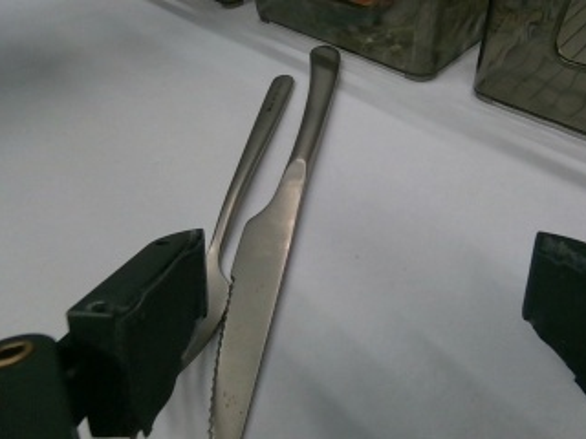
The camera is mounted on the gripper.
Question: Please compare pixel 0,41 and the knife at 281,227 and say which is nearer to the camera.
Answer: Pretty sure it's the knife at 281,227.

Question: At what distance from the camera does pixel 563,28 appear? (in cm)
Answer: Roughly 15.1 centimeters.

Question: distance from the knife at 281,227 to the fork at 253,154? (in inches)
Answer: I get 1.9 inches.

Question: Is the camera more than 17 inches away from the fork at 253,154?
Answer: No

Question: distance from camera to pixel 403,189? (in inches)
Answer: Estimated at 6.5 inches.

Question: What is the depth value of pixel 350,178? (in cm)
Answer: The camera is 17.4 centimeters from pixel 350,178.

